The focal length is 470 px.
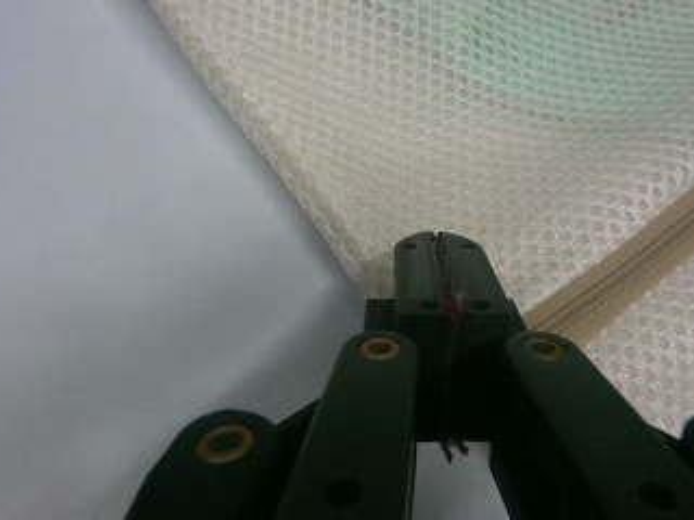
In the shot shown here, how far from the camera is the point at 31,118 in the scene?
130 millimetres

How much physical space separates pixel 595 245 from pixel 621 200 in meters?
0.026

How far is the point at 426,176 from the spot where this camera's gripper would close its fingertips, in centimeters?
3.5

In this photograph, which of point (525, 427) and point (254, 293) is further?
point (254, 293)

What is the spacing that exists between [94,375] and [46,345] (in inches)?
0.51

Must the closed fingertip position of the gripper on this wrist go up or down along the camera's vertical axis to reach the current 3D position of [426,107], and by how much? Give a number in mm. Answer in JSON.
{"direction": "up", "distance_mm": 52}

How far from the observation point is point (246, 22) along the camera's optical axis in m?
0.139

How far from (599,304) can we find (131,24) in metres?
0.152

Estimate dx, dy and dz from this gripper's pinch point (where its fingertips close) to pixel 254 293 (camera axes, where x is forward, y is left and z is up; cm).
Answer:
(0.2, 4.2, -0.1)

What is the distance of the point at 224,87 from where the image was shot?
13.4 centimetres

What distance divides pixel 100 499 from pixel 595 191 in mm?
136

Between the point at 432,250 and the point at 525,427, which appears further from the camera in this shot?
the point at 432,250

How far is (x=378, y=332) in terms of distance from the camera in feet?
0.237

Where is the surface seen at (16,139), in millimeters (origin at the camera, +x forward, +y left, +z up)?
(127, 84, 31)

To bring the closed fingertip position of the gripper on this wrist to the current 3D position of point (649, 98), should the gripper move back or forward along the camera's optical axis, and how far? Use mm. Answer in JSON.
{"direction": "forward", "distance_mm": 29}

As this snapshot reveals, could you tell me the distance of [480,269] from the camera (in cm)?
8.6

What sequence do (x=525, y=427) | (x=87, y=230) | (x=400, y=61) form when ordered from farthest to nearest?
(x=400, y=61) → (x=87, y=230) → (x=525, y=427)

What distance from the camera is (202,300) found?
11.2 cm

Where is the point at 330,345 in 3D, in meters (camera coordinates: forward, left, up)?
(0.109, 0.003, -0.020)

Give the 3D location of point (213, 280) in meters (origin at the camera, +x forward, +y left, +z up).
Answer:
(0.113, 0.031, -0.005)

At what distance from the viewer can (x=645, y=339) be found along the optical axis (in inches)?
4.02

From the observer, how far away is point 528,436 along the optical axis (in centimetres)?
6.0

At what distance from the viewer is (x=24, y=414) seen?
0.101 m

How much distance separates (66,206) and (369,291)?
78mm

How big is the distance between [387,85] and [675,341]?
0.102 meters

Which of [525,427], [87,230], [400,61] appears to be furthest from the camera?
[400,61]
